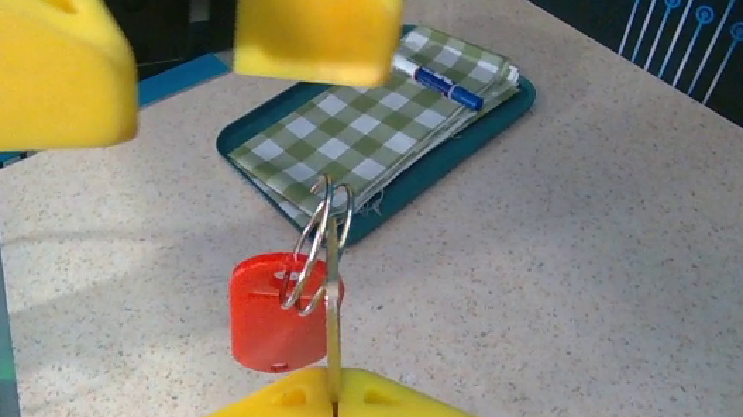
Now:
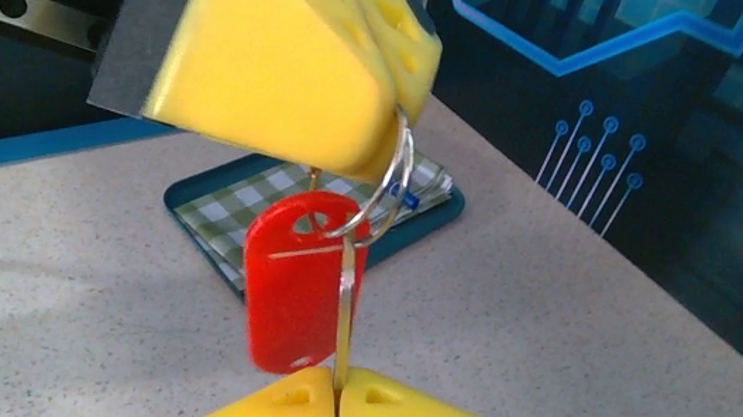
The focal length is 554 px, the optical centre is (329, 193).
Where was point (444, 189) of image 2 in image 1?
[511, 82]
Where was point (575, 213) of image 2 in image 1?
[669, 82]
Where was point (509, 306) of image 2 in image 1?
[597, 200]
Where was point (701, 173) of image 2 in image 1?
out of view
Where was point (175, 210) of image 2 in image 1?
[229, 155]
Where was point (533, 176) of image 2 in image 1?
[615, 48]
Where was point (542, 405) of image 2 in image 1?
[642, 304]
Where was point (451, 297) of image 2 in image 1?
[529, 201]
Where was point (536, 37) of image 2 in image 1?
out of view
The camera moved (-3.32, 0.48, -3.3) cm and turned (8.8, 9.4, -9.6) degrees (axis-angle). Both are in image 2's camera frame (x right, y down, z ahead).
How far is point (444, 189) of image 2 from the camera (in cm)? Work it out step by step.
Match in image 1: (511, 82)
Lens distortion: small
Without the rotation = (511, 82) rotated by (-8.8, -9.4, 9.6) degrees = (421, 194)
Disparity in x = 421 - 444 = -23 px
Pixels from centre = 421 - 329 = 92 px
Depth = (focal length * move right - pixels from centre * move ahead) / disparity = (554 * (-3.32) - 92 * (-3.3)) / (-23) = (-1839.28 - (-303.6)) / (-23) = -1535.68 / (-23) = 66.8 cm
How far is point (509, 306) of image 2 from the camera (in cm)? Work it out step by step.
Match in image 1: (597, 200)
Lens distortion: small
Without the rotation = (597, 200) rotated by (-8.8, -9.4, 9.6) degrees = (485, 318)
Disparity in x = 485 - 509 = -24 px
Pixels from centre = 485 - 329 = 156 px
Depth = (focal length * move right - pixels from centre * move ahead) / disparity = (554 * (-3.32) - 156 * (-3.3)) / (-24) = (-1839.28 - (-514.8)) / (-24) = -1324.48 / (-24) = 55.2 cm
